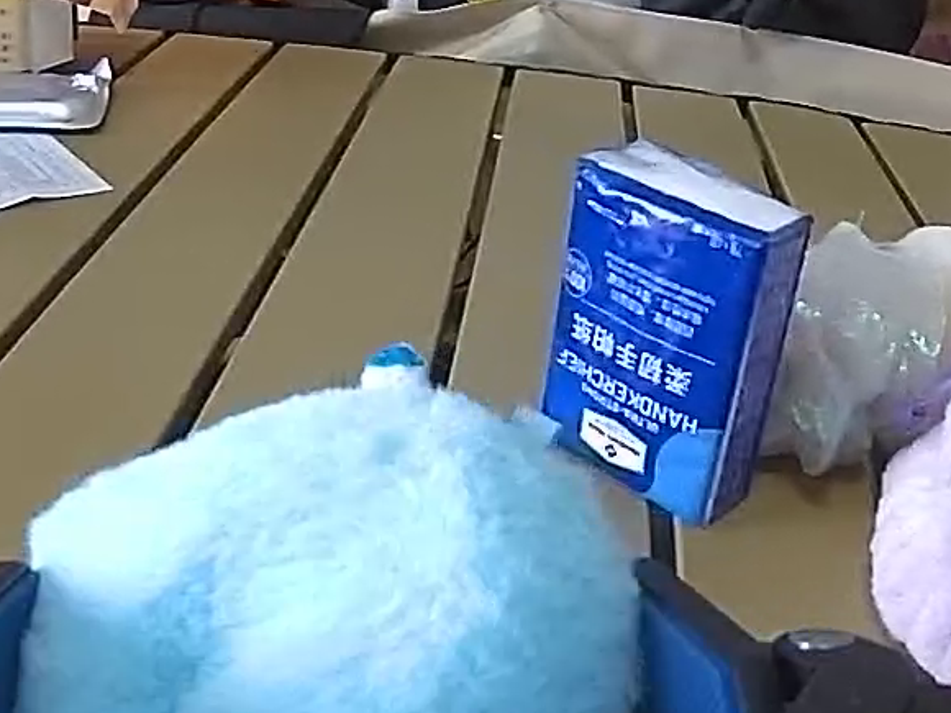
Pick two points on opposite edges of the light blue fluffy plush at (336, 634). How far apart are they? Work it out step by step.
Actual span ≈ 6.5 cm
Opposite edges: (28, 634), (637, 634)
Span in the image = 637 - 28 = 609 px
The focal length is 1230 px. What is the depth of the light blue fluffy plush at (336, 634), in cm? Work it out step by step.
Distance from the camera = focal length * actual span / span in the image = 1230 * 6.5 / 609 = 13.1 cm
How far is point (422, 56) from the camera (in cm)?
62.4
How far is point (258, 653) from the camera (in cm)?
11.9
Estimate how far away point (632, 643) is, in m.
0.124
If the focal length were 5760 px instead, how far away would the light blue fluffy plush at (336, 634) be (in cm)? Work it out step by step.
Distance from the camera = focal length * actual span / span in the image = 5760 * 6.5 / 609 = 61.5 cm
